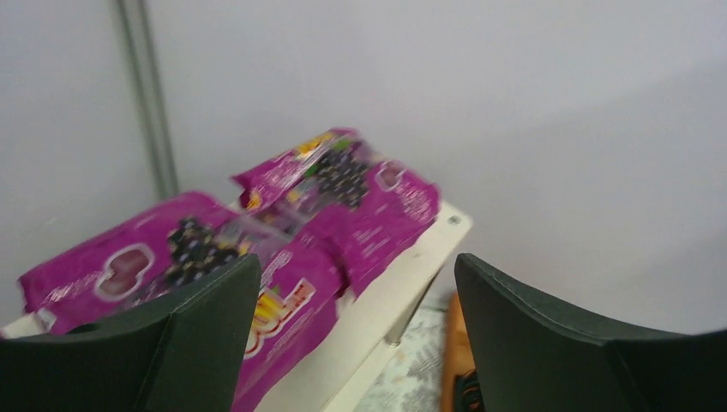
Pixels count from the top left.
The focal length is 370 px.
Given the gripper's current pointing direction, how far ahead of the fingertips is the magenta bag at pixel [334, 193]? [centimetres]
14.0 cm
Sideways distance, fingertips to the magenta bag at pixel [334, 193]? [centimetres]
left by 2.5 cm
